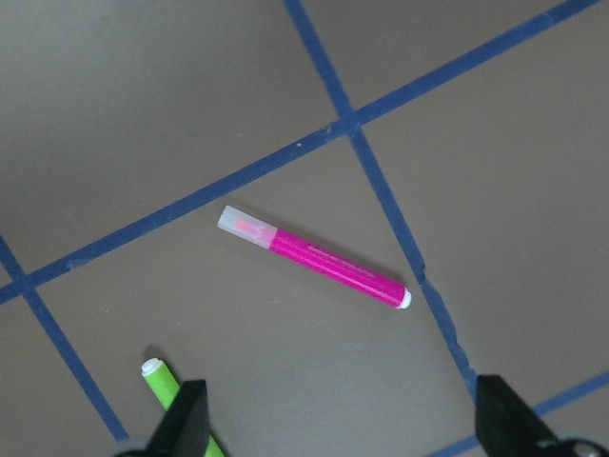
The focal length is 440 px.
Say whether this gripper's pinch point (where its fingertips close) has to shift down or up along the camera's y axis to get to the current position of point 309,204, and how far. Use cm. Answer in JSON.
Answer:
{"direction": "up", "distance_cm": 7.3}

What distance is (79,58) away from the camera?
0.875 ft

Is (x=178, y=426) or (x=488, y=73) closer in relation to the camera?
(x=178, y=426)

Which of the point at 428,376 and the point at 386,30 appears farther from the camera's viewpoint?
the point at 428,376

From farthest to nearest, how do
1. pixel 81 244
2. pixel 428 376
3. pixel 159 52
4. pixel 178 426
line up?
pixel 428 376 → pixel 81 244 → pixel 159 52 → pixel 178 426

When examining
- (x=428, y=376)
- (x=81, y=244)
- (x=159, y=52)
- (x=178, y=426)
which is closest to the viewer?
(x=178, y=426)

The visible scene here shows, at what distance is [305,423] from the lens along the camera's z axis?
312mm

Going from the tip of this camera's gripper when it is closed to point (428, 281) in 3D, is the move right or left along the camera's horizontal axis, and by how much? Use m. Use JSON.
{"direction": "right", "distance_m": 0.070}

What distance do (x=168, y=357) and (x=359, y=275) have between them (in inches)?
5.56

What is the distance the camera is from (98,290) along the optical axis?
0.293 meters

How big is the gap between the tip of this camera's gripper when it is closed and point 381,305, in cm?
14.3

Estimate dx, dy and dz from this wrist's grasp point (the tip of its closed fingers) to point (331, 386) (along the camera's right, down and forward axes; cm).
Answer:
(0.6, 5.2, 14.7)

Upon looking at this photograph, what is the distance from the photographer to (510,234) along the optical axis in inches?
11.45

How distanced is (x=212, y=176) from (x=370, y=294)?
0.126 m

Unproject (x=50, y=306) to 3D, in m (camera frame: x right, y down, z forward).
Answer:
(-0.170, 0.052, 0.294)

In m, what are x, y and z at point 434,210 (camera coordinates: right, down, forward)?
(0.083, -0.011, 0.287)

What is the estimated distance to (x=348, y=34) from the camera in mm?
267

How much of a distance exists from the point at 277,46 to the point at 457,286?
192 mm

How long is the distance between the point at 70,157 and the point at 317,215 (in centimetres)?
15.9

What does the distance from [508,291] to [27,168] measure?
1.058 feet

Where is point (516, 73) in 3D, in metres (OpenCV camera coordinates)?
(0.130, -0.096, 0.273)

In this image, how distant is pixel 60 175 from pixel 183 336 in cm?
13.0

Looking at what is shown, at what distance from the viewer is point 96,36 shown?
0.265 metres

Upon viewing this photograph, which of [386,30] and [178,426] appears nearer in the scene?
[178,426]

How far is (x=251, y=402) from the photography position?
1.012 ft

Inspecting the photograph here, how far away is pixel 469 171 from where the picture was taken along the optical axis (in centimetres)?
28.3

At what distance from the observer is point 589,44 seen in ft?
0.888
